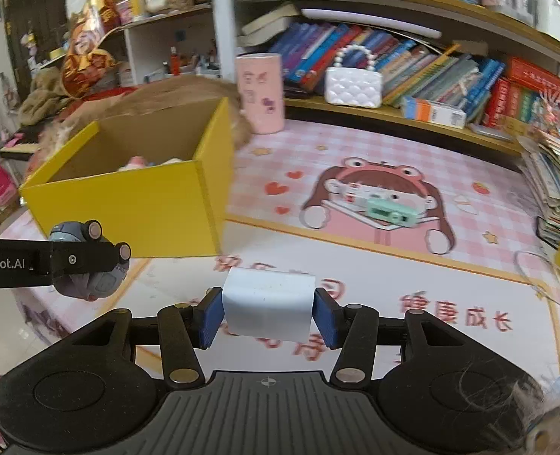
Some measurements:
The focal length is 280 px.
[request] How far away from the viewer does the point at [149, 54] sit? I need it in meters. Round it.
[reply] The distance between the lens and the point at [149, 54] is 0.76 m.
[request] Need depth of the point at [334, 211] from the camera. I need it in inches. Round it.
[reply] From the viewpoint of this photo, the point at [334, 211] is 14 in away.
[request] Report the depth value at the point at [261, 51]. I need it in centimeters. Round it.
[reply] The distance between the lens and the point at [261, 51] is 62 cm.
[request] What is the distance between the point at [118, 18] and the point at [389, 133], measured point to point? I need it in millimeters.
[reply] Taking depth into account, the point at [118, 18] and the point at [389, 133] are 907 mm apart.
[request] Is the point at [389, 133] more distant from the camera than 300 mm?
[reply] yes
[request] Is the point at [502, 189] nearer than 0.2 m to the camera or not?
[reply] no
